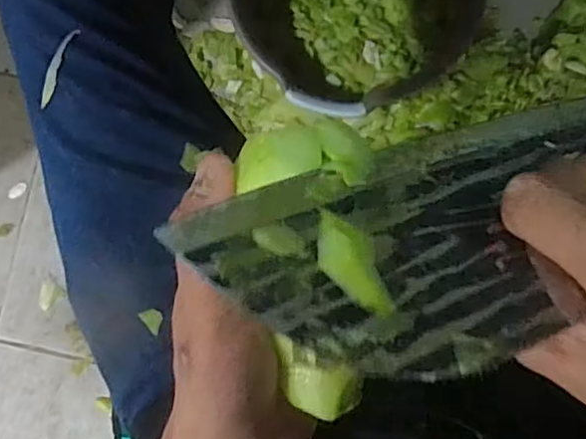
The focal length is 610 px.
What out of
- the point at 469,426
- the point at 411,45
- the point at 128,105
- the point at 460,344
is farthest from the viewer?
the point at 411,45

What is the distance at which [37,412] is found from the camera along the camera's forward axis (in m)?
0.903

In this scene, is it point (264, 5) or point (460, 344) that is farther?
point (264, 5)

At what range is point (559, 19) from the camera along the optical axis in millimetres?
908

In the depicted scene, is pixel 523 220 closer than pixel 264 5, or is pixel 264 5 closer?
pixel 523 220

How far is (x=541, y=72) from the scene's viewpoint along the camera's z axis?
0.893m

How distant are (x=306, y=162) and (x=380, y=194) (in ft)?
0.090

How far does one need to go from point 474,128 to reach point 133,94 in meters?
0.244

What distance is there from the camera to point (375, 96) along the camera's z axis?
80.4cm

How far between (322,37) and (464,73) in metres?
0.218

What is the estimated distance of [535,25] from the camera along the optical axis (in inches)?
35.97

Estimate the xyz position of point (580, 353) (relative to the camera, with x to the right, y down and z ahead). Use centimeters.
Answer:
(9.4, 4.3, 20.5)

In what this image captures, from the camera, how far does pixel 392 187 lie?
21.3 cm

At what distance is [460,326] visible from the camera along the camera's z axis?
182mm

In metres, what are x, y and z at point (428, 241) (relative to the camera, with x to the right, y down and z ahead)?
(0.044, 0.007, 0.202)

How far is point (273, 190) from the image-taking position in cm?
19.6

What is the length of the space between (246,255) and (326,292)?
0.025 m

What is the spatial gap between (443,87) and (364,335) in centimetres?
78.0

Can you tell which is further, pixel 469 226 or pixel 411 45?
pixel 411 45

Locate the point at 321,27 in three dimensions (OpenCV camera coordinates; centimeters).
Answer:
(4.1, -27.6, 85.7)

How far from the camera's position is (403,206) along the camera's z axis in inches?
8.22

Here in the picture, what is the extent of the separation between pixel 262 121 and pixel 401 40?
23.2 centimetres

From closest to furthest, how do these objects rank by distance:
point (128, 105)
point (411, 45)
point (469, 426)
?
point (469, 426), point (128, 105), point (411, 45)
